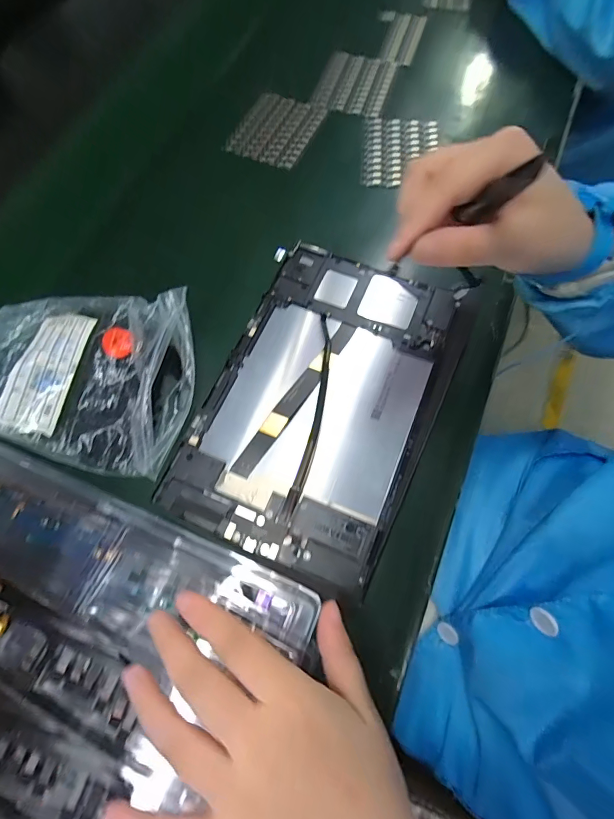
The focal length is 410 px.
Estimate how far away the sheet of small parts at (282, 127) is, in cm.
43.7
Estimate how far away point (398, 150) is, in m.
0.421
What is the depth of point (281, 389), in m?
0.288
